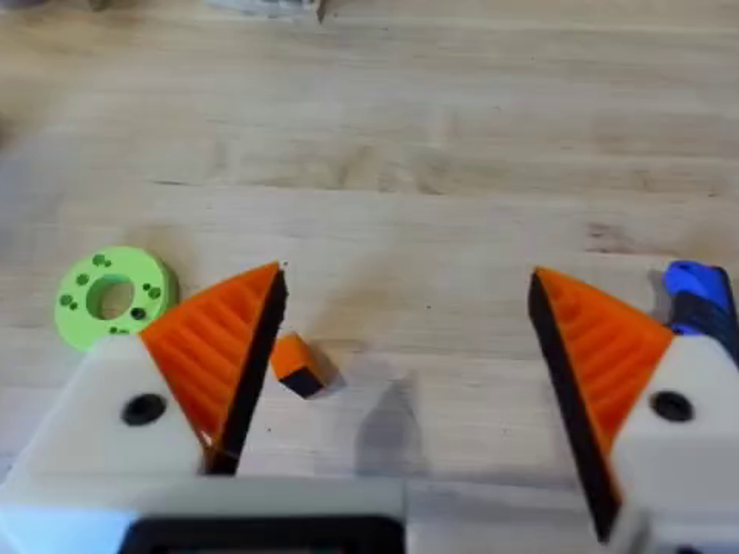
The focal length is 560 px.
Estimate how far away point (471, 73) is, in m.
0.518
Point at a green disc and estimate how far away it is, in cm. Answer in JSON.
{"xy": [122, 263], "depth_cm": 44.3}
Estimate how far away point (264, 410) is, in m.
0.417
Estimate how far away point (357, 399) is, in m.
0.417
